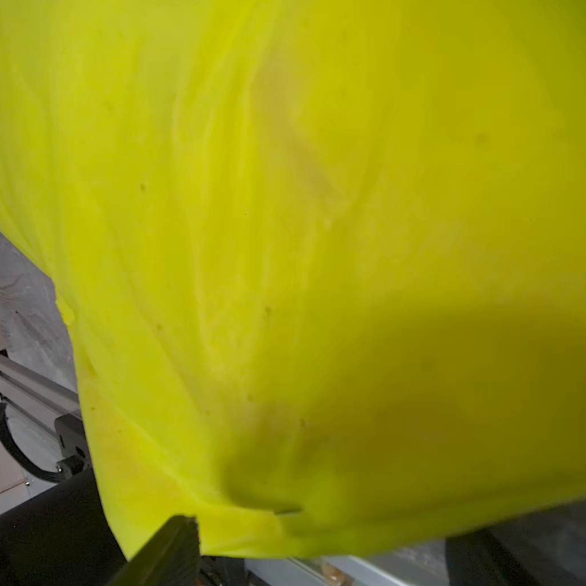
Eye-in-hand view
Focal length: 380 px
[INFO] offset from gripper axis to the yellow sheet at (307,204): 0 inches left, 3 inches up
